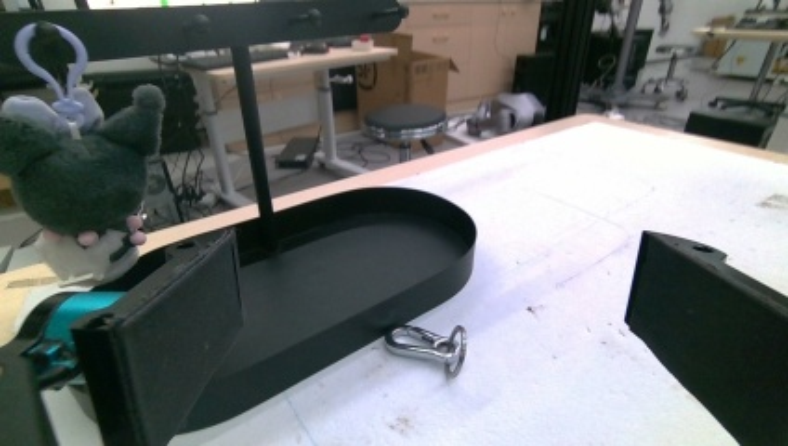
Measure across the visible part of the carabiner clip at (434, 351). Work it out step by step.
True size ≈ 4.7 cm
Edge pixels: (389, 351), (465, 351)
Size in the image = 465 − 389 = 76 px
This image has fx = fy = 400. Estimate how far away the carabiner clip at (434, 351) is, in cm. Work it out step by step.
Depth = focal length × true size ÷ size in the image = 400 × 4.7 ÷ 76 = 24.7 cm
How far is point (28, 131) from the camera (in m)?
0.199
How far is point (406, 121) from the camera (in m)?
1.437
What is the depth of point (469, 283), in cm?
31.5
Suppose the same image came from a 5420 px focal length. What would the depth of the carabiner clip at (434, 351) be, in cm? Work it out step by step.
Depth = focal length × true size ÷ size in the image = 5420 × 4.7 ÷ 76 = 335.2 cm
